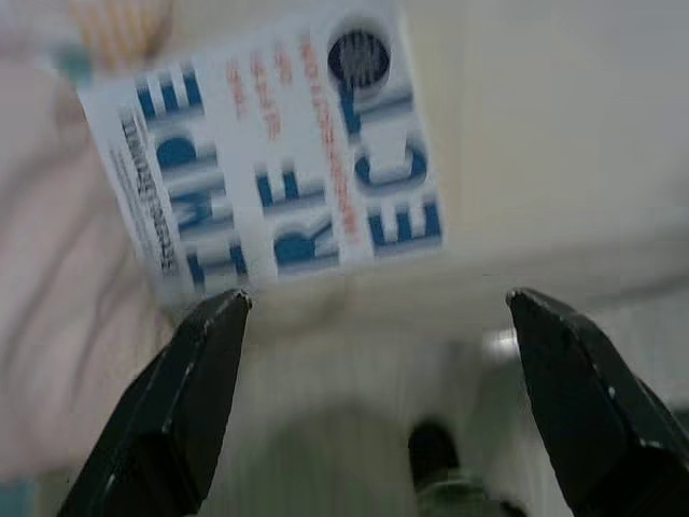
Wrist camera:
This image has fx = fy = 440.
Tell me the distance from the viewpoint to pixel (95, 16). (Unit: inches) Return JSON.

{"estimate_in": 10.6}

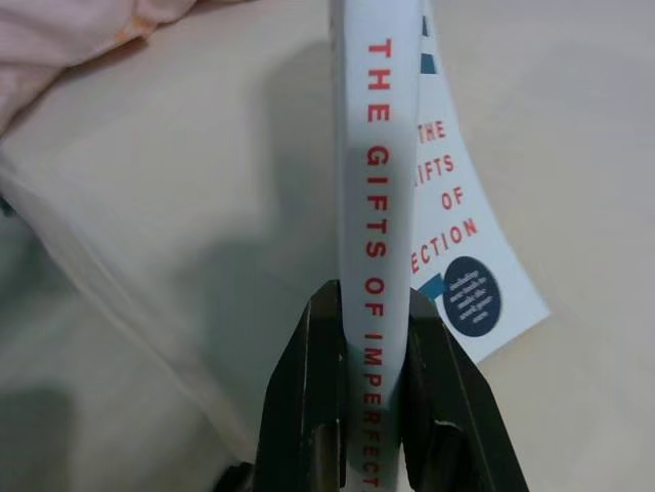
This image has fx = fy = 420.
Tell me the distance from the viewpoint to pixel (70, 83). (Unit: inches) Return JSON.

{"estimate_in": 10.7}

